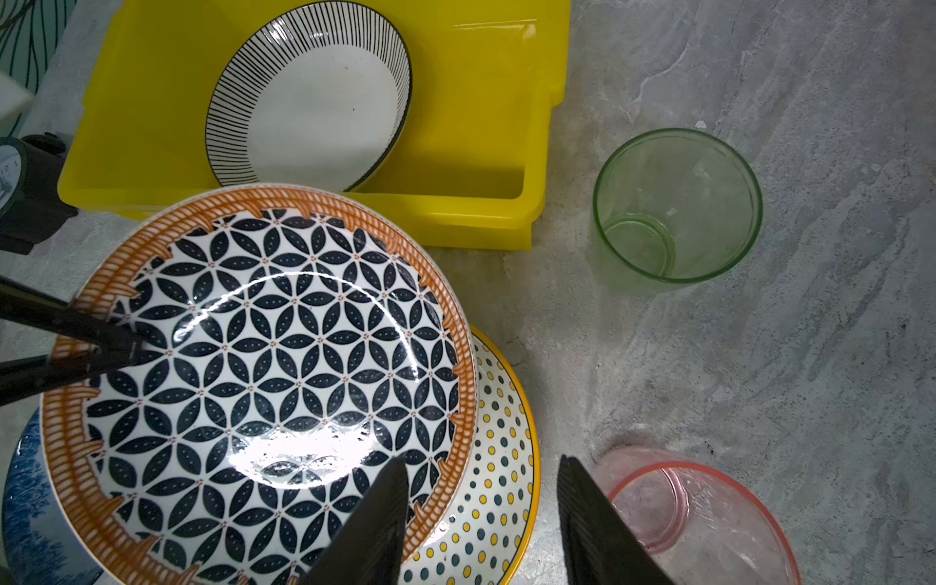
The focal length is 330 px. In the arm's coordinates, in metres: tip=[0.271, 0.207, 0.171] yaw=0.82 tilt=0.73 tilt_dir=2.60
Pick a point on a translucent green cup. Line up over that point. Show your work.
Translucent green cup: at (654, 238)
Spot straight below the gripper: (514, 416)
Error right in the picture ≈ 0.111 m
Error up in the picture ≈ 0.121 m
Picture right, in the arm's axes = (cos(yaw), sin(yaw)) = (cos(0.82), sin(0.82)) = (0.682, 0.731)
Picture up, in the arm's axes = (-sin(yaw), cos(yaw)) = (-0.731, 0.682)
Move = error right × picture right + error up × picture up = 0.111 × (0.682, 0.731) + 0.121 × (-0.731, 0.682) = (-0.013, 0.164) m
Target = tip + move = (0.271, 0.207) + (-0.013, 0.164) = (0.258, 0.371) m
Distance to move = √((-0.013)² + 0.164²) = 0.165 m
Lined up already (within 0.02 m)? 0.165 ≥ 0.02, so no
